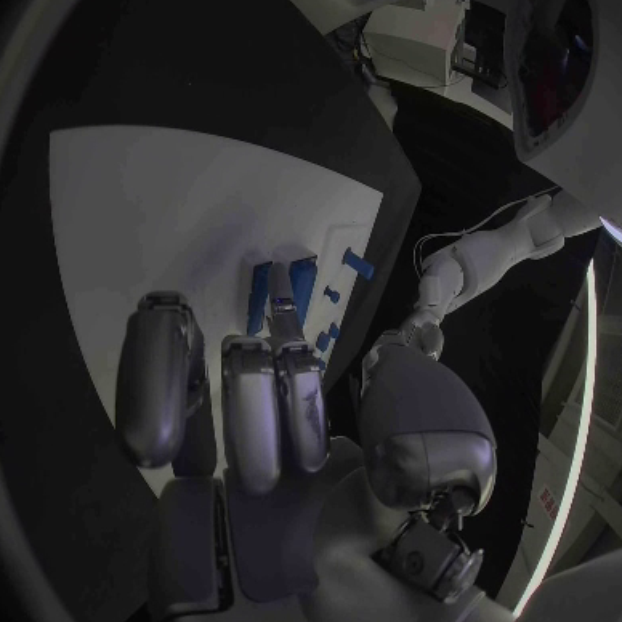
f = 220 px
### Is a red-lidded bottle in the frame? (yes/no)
no

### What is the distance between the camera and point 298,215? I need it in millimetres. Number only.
186

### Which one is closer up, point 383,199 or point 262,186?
point 262,186

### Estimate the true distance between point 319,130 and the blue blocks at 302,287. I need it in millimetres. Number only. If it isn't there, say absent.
110

